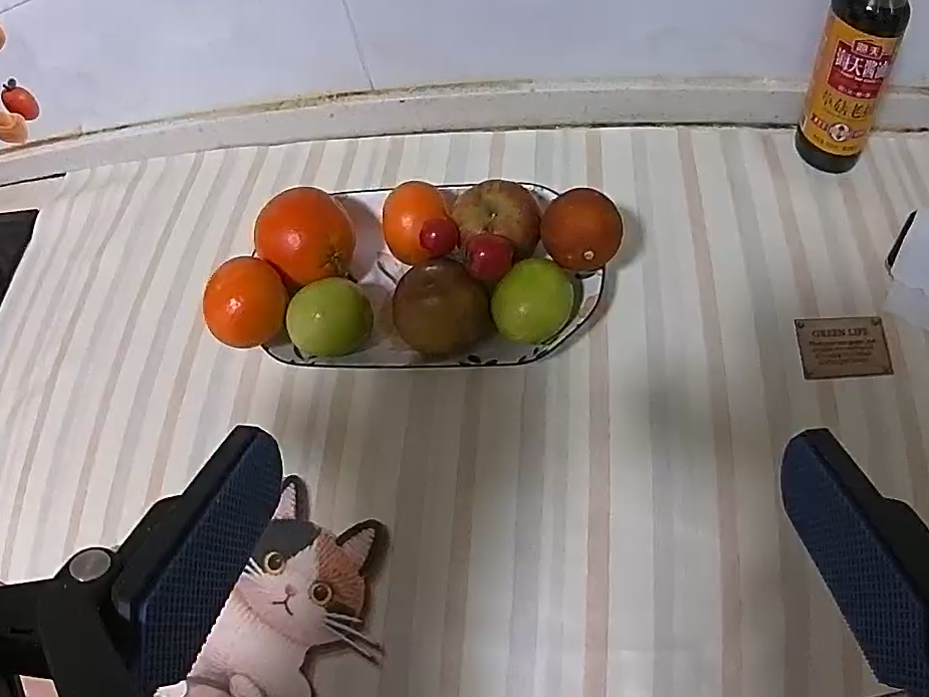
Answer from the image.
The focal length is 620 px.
Is the width of the brown fruit seen at [439, 305] larger than 1 in? Yes
If you use the dark sauce bottle as a reference, is the apple on the left or the right in the photo? Left
which direction does the dark sauce bottle need to be dragged to reach the white oval plate seen at [434, 361], right or left? Left
Which horizontal direction does the dark sauce bottle take toward the brown fruit seen at [439, 305] in this image, right or left? Left
The location of the brown fruit seen at [439, 305]: how do I move the small brown tag seen at [844, 349] there, using the camera's left/right, up/down and forward/back? A rough figure will do. Left 11 in, up 1 in, back 1 in
Vertically in the frame, which direction is the dark sauce bottle from the apple: down or up? Up
Toward the white oval plate seen at [434, 361], does the dark sauce bottle need to move up or down in the image? Down
